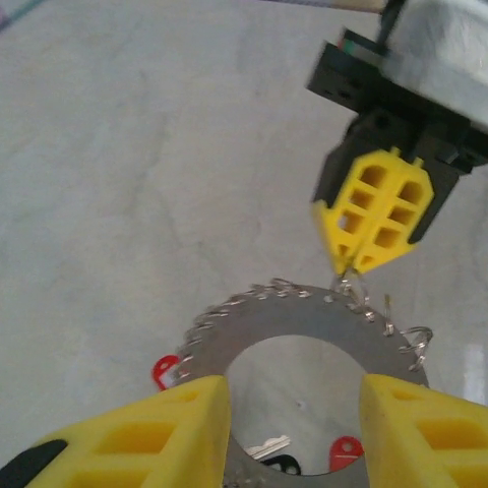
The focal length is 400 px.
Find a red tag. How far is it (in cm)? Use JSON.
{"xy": [160, 376], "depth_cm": 28.0}
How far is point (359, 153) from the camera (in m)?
0.172
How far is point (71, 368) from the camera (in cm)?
28.4
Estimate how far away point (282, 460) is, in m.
0.248
